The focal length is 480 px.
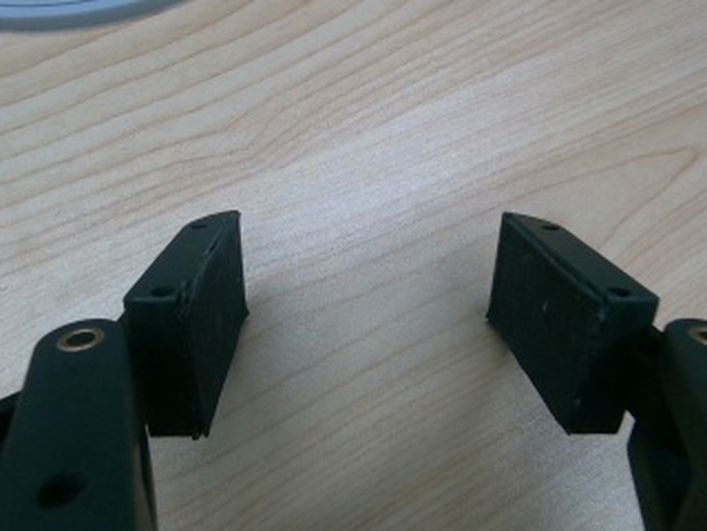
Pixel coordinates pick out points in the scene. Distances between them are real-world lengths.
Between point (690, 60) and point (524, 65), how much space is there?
54mm

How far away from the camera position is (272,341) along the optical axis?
0.348 ft

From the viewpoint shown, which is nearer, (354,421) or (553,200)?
(354,421)

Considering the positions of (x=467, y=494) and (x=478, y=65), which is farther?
(x=478, y=65)

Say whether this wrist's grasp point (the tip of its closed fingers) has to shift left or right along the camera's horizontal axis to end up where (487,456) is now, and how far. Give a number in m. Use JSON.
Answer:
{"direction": "right", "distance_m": 0.025}

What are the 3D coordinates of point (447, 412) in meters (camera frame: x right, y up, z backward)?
(0.020, -0.031, -0.102)

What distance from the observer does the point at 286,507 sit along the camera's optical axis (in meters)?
0.094

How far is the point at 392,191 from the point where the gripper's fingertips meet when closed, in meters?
0.023

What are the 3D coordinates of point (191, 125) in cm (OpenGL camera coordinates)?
(-4.4, 3.8, -13.0)

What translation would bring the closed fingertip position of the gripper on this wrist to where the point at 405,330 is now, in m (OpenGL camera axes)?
(0.009, -0.019, -0.001)

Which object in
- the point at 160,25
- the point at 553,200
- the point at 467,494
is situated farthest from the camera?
the point at 160,25

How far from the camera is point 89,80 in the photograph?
13.6 cm

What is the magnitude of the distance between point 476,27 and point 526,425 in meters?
0.120

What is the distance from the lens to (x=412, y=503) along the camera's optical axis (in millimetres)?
95

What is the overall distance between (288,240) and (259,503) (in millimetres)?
58

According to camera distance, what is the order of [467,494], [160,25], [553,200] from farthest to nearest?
[160,25]
[553,200]
[467,494]

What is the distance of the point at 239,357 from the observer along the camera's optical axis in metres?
0.105

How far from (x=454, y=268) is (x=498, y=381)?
28 millimetres

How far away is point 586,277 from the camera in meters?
0.074

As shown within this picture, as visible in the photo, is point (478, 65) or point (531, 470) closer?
point (531, 470)

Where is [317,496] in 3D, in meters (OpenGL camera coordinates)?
(-0.007, -0.046, -0.094)

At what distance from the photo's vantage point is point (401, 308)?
4.36 inches

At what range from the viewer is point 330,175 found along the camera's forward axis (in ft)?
0.411

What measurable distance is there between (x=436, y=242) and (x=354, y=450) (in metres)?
0.052

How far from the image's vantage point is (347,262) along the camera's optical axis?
0.378 feet

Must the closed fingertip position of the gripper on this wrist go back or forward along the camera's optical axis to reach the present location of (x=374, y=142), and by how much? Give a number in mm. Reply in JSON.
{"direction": "forward", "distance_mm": 23}

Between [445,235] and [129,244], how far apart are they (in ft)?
0.252
